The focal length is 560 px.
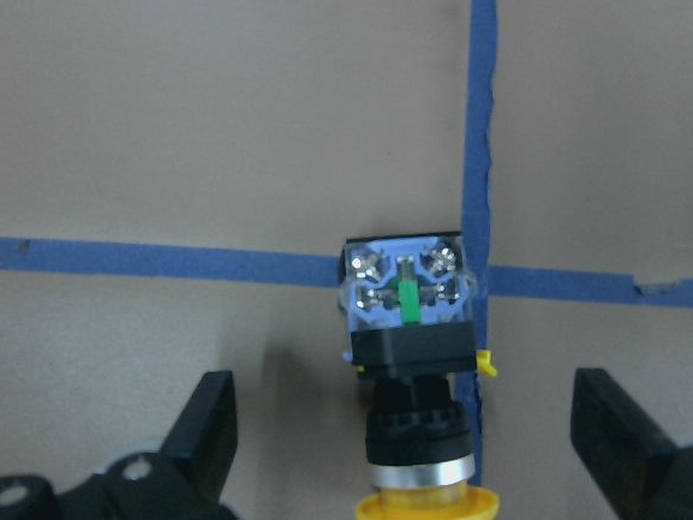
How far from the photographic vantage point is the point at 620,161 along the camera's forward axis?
0.189 meters

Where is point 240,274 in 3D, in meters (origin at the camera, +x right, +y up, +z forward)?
(-0.033, -0.005, 0.178)

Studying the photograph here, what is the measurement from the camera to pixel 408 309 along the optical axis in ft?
0.499

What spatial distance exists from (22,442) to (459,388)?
5.24 inches

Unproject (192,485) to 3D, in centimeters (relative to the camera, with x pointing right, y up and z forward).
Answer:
(-3.0, -4.4, 11.1)

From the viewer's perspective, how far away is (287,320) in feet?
0.583

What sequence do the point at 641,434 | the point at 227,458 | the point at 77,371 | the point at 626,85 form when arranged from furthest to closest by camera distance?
the point at 626,85 → the point at 77,371 → the point at 227,458 → the point at 641,434

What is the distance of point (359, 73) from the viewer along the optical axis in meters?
0.187

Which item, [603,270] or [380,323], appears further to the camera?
[603,270]

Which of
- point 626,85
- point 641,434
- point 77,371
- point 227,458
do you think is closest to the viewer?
point 641,434

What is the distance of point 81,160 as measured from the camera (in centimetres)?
17.8

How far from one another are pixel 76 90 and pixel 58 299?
67mm

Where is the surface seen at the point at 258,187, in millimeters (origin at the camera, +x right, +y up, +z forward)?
(-28, 23, 181)

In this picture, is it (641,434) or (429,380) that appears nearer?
(641,434)

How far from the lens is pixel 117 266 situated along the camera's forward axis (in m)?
0.176

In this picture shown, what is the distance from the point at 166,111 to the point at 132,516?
0.426ft

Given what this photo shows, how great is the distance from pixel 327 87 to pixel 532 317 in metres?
0.102

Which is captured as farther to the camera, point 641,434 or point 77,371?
point 77,371

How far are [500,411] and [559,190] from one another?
7.6cm

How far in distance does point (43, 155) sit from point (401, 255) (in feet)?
0.384

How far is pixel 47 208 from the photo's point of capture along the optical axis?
17.6cm

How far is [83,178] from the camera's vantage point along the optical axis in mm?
178

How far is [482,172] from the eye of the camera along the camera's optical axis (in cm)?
18.6
